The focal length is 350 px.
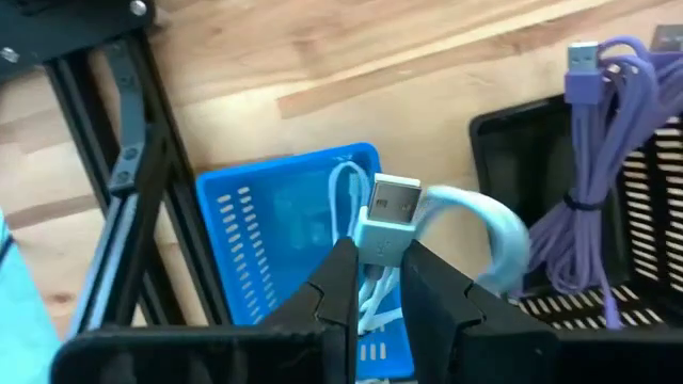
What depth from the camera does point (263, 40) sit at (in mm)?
249

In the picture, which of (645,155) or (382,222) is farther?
(645,155)

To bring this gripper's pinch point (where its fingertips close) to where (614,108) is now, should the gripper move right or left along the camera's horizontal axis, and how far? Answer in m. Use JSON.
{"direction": "right", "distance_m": 0.129}

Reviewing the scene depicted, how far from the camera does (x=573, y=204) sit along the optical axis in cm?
20.8

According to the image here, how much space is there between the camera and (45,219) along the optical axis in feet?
0.969

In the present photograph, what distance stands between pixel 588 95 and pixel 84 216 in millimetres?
369

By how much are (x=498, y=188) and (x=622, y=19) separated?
133 mm

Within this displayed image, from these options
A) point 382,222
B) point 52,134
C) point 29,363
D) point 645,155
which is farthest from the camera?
point 29,363

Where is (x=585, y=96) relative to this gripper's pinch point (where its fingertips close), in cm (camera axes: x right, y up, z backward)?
(10.8, 6.8, -5.8)

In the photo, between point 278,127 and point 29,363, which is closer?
point 278,127

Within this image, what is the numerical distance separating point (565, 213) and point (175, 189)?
27.5 cm

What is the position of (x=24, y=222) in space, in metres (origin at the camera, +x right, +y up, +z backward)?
(-0.279, -0.024, -0.298)

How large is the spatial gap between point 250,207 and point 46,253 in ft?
0.666

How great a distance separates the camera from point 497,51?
0.777 ft

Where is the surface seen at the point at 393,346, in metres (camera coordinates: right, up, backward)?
(0.034, -0.103, -0.234)

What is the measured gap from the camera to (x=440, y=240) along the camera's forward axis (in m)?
0.271

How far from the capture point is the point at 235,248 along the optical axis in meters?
0.244

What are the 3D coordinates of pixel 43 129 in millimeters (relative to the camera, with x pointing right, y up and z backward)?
(-239, 52, -271)

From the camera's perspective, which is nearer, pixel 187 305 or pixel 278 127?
pixel 278 127

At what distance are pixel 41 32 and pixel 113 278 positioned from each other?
190 millimetres

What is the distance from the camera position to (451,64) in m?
0.242

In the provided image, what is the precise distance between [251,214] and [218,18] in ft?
0.474

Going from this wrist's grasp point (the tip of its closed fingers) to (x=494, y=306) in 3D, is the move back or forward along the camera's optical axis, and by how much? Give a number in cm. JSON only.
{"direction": "back", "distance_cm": 4.7}

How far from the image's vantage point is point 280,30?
0.246 metres

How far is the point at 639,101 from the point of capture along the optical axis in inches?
6.72

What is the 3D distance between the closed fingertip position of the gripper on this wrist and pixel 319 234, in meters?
0.162

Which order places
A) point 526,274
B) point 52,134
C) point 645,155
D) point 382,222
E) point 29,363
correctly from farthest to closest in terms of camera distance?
point 29,363 → point 52,134 → point 526,274 → point 645,155 → point 382,222
